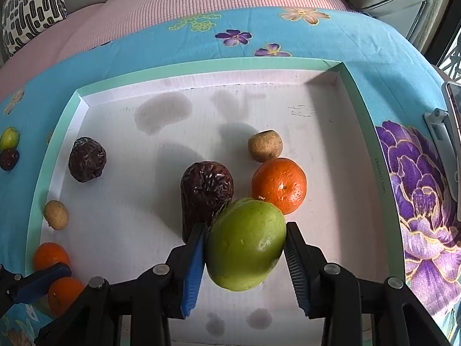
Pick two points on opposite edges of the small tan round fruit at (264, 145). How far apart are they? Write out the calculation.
Physical size ≈ 2.4 cm
Endpoints: (249, 151), (281, 140)
Size in the image = √((281 − 249)² + (151 − 140)²) = 34 px
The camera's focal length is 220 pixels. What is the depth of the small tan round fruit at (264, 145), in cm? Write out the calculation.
Distance = focal length × physical size / size in the image = 220 × 2.4 / 34 = 15.5 cm
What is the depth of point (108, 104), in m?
0.207
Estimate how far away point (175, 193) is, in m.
0.161
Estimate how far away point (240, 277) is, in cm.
9.8
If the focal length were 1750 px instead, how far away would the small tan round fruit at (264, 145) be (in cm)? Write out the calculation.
Distance = focal length × physical size / size in the image = 1750 × 2.4 / 34 = 123.5 cm
